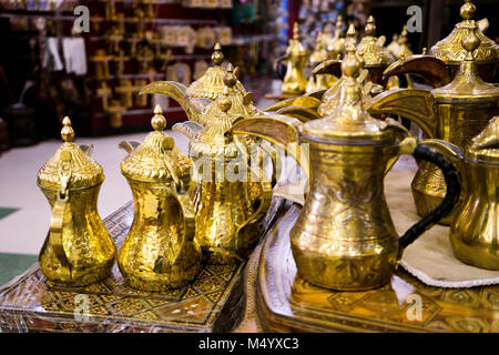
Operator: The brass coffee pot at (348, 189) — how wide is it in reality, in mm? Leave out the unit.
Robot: 164
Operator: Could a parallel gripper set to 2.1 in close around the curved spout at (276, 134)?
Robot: yes
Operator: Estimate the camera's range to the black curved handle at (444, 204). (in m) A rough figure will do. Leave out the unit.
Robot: 0.84
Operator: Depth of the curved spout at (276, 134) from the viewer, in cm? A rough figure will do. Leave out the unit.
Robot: 90
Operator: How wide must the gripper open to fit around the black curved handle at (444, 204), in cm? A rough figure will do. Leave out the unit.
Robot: 7
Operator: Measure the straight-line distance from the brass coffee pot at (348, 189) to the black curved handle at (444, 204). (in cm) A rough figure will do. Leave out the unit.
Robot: 10
